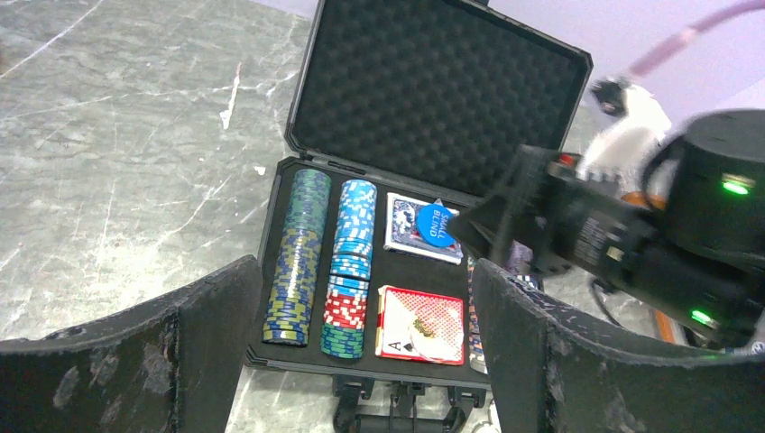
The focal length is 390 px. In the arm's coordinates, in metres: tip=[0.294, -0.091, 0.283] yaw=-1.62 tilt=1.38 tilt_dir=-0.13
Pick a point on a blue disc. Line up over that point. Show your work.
Blue disc: pixel (434, 216)
Where the gripper would land: (275, 349)
Gap right in the image ≈ 0.146 m
Gap up in the image ≈ 0.145 m
Image right, in the arm's axes = (cos(yaw), sin(yaw)) = (cos(-1.62), sin(-1.62)) = (-0.049, -0.999)
Image up, in the arm's axes = (-sin(yaw), cos(yaw)) = (0.999, -0.049)
Move = gap right × image right + gap up × image up = 0.146 × (-0.049, -0.999) + 0.145 × (0.999, -0.049) = (0.138, -0.153) m
Goal = tip + move = (0.294, -0.091) + (0.138, -0.153) = (0.432, -0.244) m
Length of the move = √(0.138² + (-0.153)²) = 0.206 m
Lined up to begin with (within 0.02 m)? 0.206 ≥ 0.02, so no
